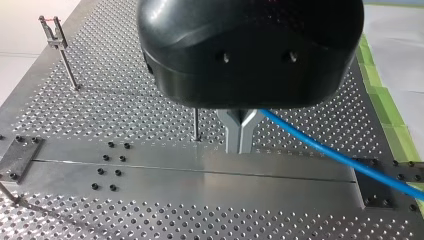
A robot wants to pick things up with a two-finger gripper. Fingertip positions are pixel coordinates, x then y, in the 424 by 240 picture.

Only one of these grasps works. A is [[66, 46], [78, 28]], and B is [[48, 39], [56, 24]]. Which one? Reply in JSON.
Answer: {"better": "B", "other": "misses"}

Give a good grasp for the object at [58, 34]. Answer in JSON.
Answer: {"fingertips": [[36, 30], [70, 34]]}

